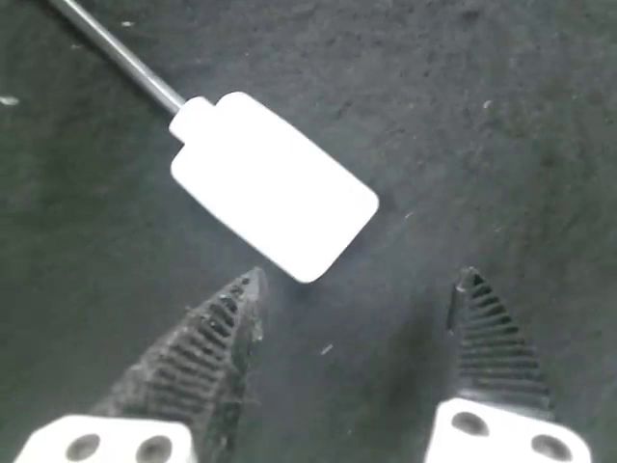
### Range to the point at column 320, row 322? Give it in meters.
Around 0.141 m.

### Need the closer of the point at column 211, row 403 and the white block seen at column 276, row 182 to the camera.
The point at column 211, row 403.

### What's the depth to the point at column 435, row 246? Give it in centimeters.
Around 13.9 cm.

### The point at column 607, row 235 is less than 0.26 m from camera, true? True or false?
True.

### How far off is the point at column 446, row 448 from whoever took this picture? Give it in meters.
Around 0.072 m.

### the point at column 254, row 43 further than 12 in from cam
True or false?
False.

